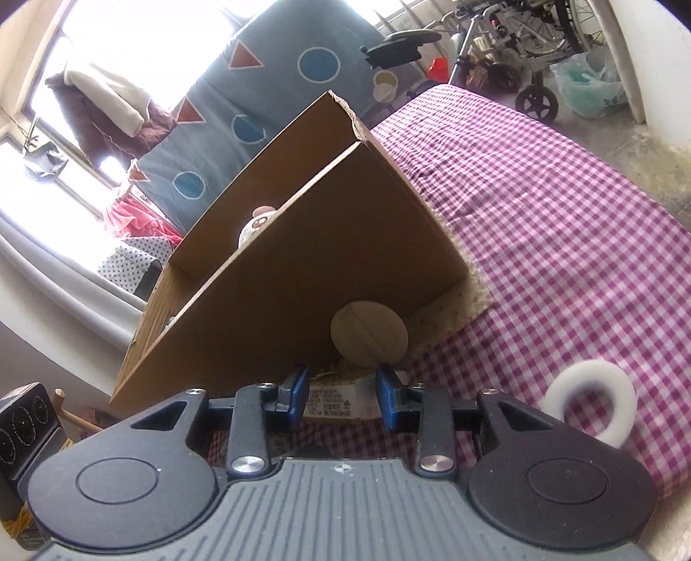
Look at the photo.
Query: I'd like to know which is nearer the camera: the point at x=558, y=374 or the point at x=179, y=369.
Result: The point at x=558, y=374.
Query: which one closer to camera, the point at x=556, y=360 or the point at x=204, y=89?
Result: The point at x=556, y=360.
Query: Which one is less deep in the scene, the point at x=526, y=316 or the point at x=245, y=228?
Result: The point at x=526, y=316.
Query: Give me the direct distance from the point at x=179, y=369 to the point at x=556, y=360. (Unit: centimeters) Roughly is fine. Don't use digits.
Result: Twenty-seven centimetres.
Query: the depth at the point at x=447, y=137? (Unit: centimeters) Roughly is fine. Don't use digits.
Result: Thirty-two centimetres.
